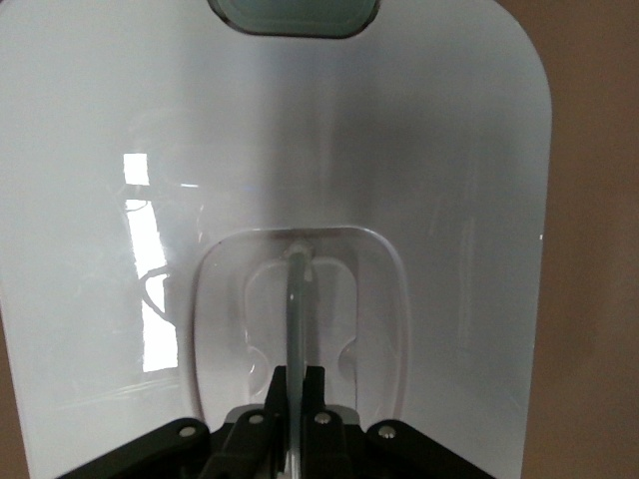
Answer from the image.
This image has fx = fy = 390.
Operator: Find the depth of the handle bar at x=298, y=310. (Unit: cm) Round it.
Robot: 20
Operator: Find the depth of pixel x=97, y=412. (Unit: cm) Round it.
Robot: 22
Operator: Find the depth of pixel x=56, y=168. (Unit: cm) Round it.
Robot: 19
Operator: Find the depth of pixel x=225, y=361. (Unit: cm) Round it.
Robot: 22
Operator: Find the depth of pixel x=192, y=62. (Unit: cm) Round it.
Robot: 20
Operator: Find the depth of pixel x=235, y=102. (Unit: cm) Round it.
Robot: 20
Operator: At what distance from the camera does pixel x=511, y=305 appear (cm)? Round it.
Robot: 26
